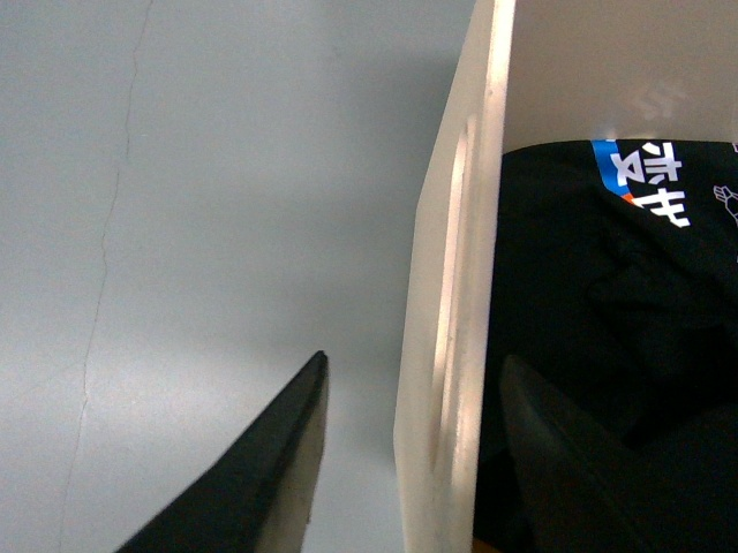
Say the depth of the black clothes at <600, 289>. Tell me briefly.
That's 25 centimeters.
Would pixel <247, 216> be farther from the viewpoint than pixel <488, 81>? Answer yes or no.
Yes.
How far from the camera would you say pixel <684, 210> is? Tell me briefly.
About 27 centimeters from the camera.
How much distance separates the camera from pixel <599, 317>? Tell me briefly.
The camera is 25 centimeters from pixel <599, 317>.
